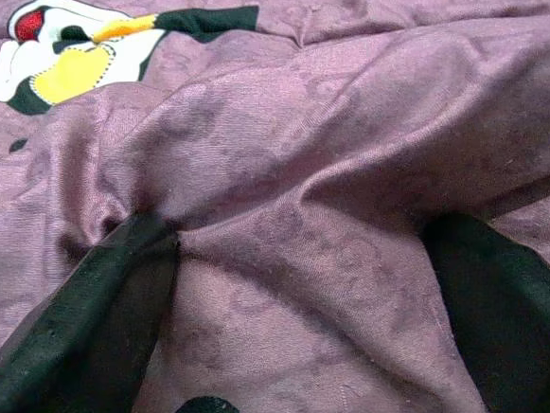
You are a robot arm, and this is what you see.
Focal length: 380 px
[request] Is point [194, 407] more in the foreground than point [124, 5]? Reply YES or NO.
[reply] YES
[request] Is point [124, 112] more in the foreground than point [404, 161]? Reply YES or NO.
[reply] NO
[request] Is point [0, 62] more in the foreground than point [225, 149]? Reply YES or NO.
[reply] NO
